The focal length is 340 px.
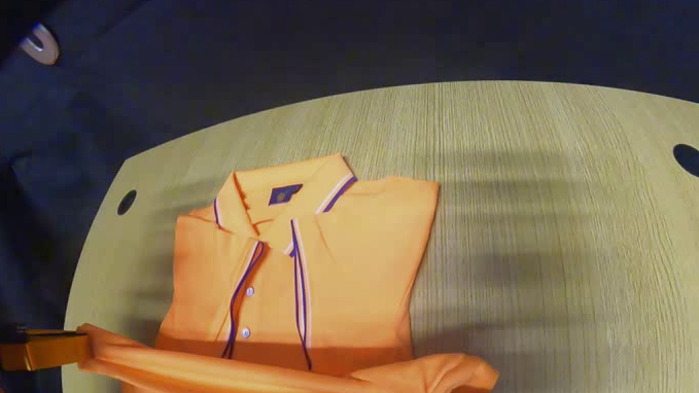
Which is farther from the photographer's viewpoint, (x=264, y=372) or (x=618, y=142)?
(x=618, y=142)

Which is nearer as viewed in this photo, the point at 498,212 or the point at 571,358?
the point at 571,358

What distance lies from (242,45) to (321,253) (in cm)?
32.5

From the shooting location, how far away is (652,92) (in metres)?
0.303

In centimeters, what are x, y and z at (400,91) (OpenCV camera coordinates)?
(6.2, -16.7, 43.2)

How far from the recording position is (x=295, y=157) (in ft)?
1.328

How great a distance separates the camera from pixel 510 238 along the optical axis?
0.822 ft

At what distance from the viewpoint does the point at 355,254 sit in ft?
0.928

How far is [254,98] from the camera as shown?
48.4 cm

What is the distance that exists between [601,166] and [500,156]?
10.9 centimetres

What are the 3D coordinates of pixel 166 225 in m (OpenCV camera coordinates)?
(-0.264, 0.030, 0.420)

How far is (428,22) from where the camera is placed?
324mm

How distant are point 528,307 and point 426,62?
346mm

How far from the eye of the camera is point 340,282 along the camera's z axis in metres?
0.271

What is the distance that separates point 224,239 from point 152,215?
200 mm

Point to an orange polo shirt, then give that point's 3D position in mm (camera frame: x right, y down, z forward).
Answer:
[306, 276], at (-40, 79, 286)

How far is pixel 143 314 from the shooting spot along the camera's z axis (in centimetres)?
33.8

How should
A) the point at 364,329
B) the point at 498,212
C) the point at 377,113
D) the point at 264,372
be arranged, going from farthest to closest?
the point at 377,113 → the point at 498,212 → the point at 364,329 → the point at 264,372
